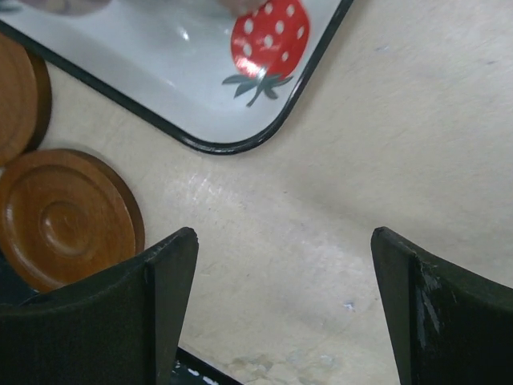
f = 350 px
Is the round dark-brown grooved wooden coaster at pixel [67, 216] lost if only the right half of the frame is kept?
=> yes
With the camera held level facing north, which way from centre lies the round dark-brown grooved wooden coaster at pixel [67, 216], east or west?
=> west
